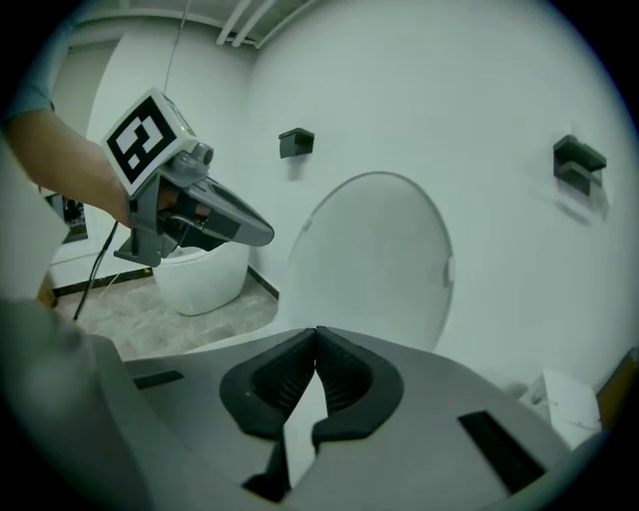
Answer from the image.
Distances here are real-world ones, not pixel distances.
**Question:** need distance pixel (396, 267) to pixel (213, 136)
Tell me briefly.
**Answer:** I'd say 1796 mm.

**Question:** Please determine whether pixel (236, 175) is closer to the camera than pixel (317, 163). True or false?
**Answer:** false

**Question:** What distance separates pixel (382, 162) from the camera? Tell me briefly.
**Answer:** About 477 mm.

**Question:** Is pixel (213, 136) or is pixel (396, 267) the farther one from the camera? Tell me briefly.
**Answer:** Pixel (213, 136) is further away.

